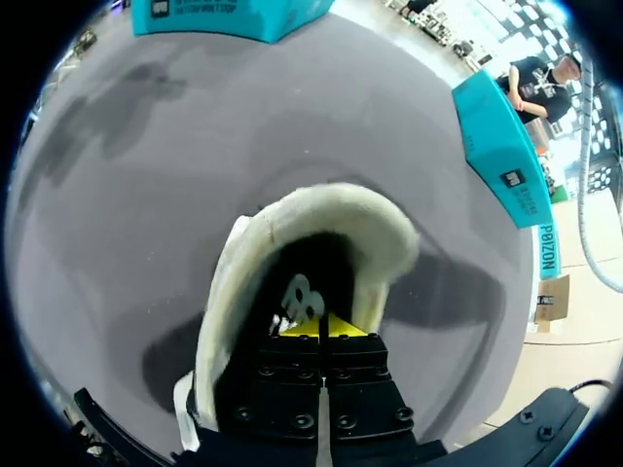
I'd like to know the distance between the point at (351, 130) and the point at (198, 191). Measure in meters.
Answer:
0.17 meters
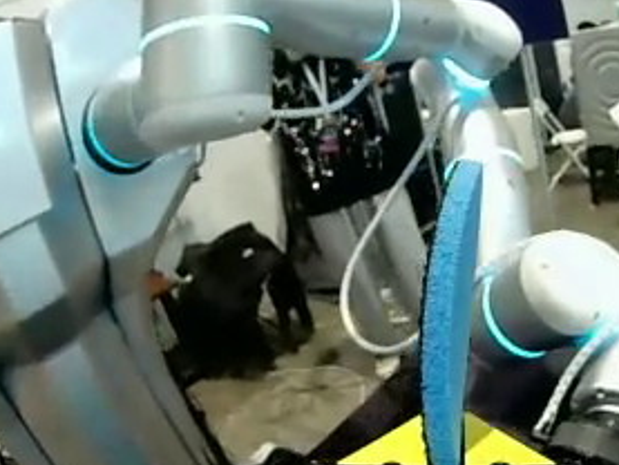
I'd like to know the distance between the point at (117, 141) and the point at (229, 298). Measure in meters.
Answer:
1.78 meters
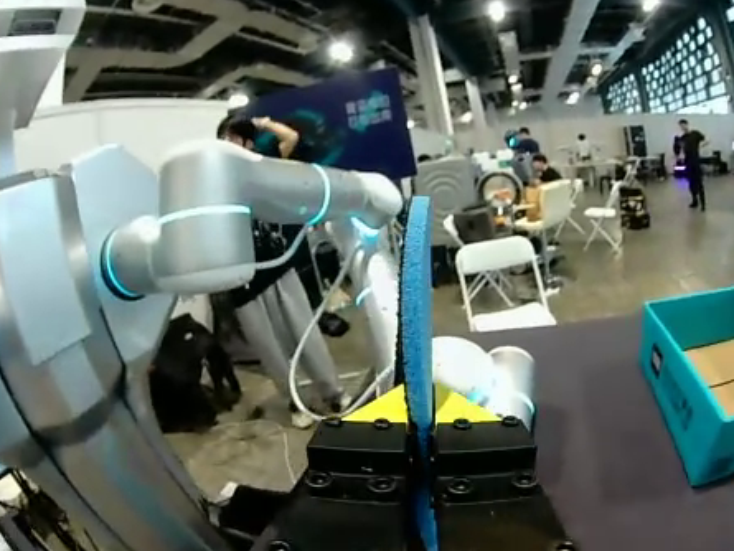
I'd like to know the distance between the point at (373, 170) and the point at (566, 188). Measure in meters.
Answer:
1.75 meters
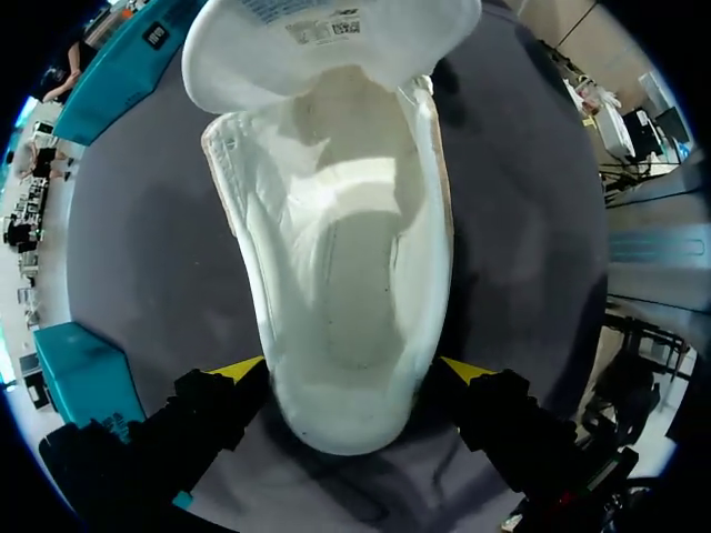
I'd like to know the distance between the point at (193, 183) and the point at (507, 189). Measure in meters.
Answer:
0.29 meters
